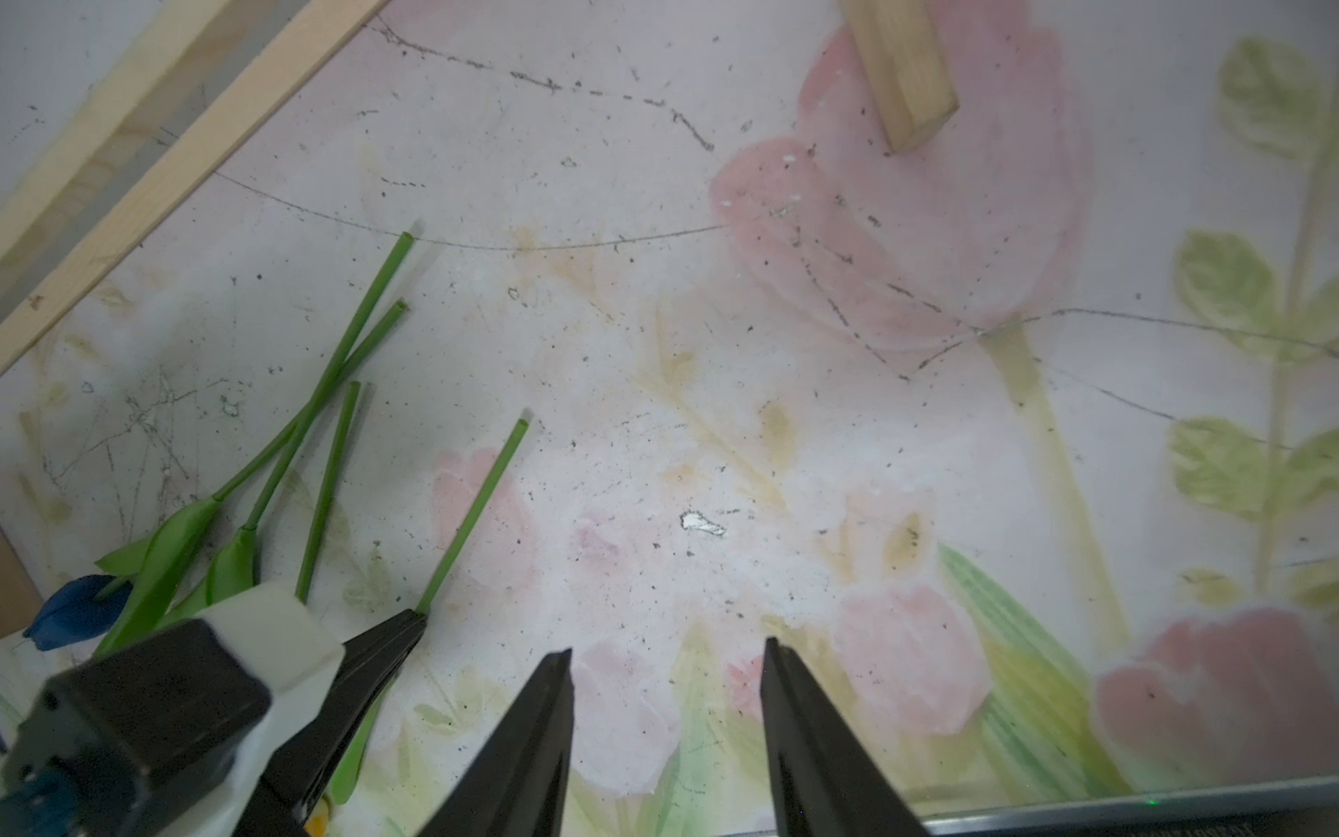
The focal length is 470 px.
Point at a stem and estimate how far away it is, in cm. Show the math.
Pixel: (1006, 347)
Edge pixels: (999, 328), (1115, 651)
Size in pixels = sqrt((1115 - 999)^2 + (651 - 328)^2) = 343 px
True size: about 11.0 cm
Depth = focal length * true size / size in pixels = 470 * 11.0 / 343 = 15.1 cm
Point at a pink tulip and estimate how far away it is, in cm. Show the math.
Pixel: (909, 646)
Edge pixels: (890, 583), (934, 734)
Size in pixels = sqrt((934 - 890)^2 + (734 - 583)^2) = 157 px
True size: about 6.0 cm
Depth = focal length * true size / size in pixels = 470 * 6.0 / 157 = 18.0 cm
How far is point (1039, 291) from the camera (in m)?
0.145
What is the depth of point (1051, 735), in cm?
16.9
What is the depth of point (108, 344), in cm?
26.0
